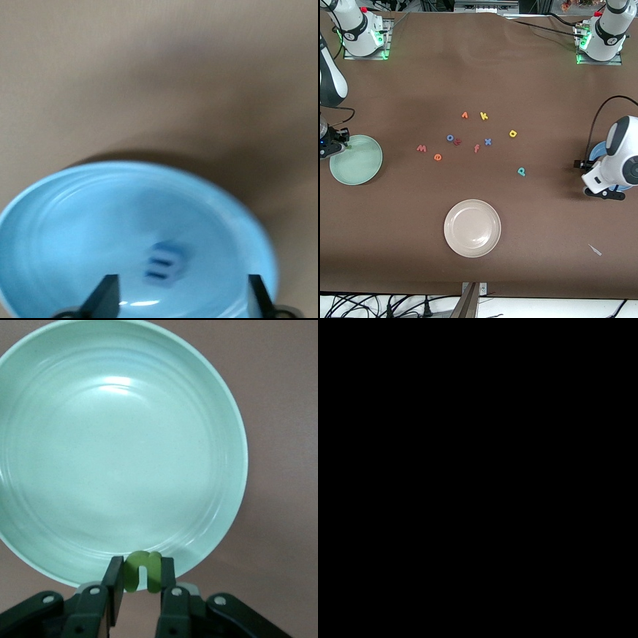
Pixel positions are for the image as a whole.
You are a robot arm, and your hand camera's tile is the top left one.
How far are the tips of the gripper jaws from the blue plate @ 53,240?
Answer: 106 millimetres
